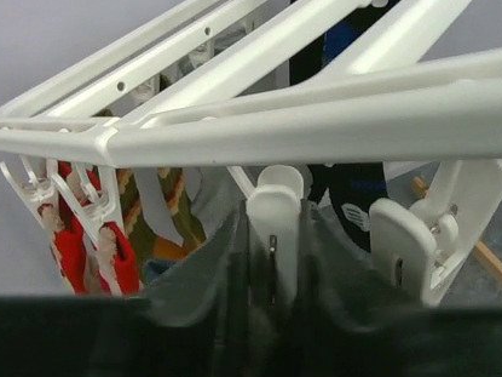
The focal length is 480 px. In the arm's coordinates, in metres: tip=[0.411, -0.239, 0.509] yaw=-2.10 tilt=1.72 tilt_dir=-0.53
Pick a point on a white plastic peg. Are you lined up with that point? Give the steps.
White plastic peg: pixel (277, 213)
Spot straight below the gripper: (276, 213)
Offset right in the image ≈ 0.002 m
Offset up in the image ≈ -0.016 m
Image right, in the arm's axes = (cos(yaw), sin(yaw)) = (cos(-2.10), sin(-2.10)) = (-0.505, -0.863)
Image up, in the arm's axes = (-sin(yaw), cos(yaw)) = (0.863, -0.505)
Move = offset right * image right + offset up * image up = 0.002 * (-0.505, -0.863) + (-0.016) * (0.863, -0.505) = (-0.015, 0.006) m
New position = tip + move = (0.411, -0.239) + (-0.015, 0.006) = (0.396, -0.233) m
Distance to move = sqrt((-0.015)^2 + 0.006^2) = 0.016 m
Lined up (within 0.02 m)? 0.016 < 0.02, so yes
